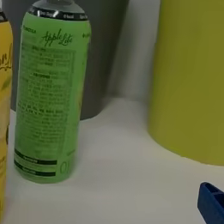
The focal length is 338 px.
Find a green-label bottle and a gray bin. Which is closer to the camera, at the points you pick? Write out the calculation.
Green-label bottle: pixel (50, 76), depth ~ 29.5 cm
Gray bin: pixel (97, 30), depth ~ 44.2 cm
Depths: 29.5 < 44.2
Closer to the camera: green-label bottle
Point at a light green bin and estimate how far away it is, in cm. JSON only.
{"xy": [218, 68], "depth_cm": 36.9}
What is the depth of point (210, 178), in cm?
38.3
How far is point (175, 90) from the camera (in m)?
0.410
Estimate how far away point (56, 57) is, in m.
0.289
